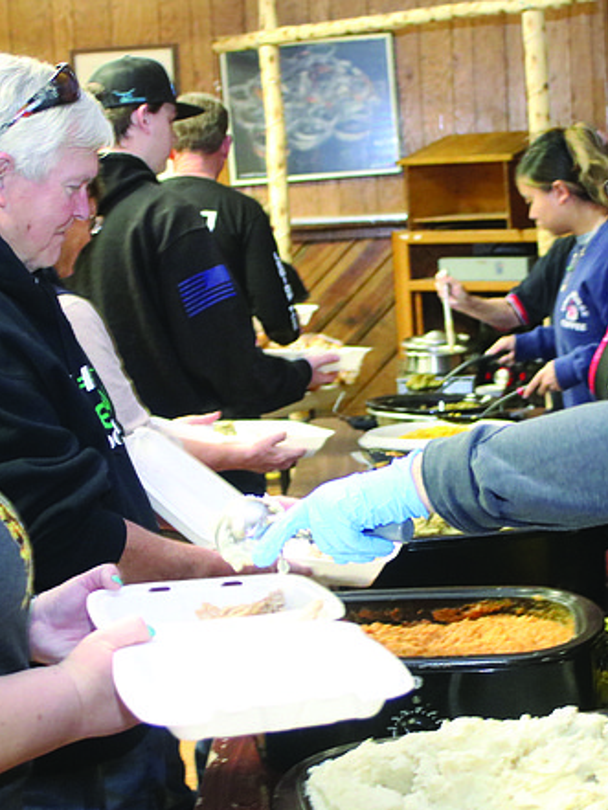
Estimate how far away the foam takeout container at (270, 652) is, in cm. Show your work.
Edge pixels: (115, 688), (404, 664)
Real size ≈ 26.5 cm
Size in pixels = √((404 − 115)² + (688 − 664)²) = 290 px
Focal length ≈ 1150 px
Depth = focal length × real size / size in pixels = 1150 × 26.5 / 290 = 105.1 cm
